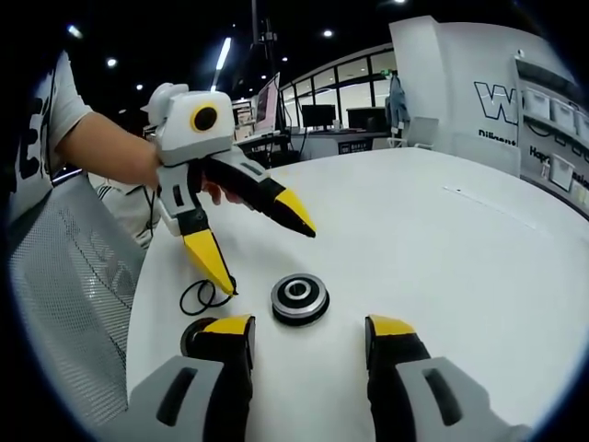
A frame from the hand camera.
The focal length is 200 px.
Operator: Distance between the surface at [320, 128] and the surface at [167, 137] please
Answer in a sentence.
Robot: I'd say 267 centimeters.
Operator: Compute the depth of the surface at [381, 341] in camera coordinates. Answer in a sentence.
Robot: Its depth is about 7 centimeters.
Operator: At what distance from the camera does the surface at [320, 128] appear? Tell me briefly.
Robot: Looks like 245 centimeters.
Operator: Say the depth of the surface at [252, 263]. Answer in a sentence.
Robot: It's about 20 centimeters away.
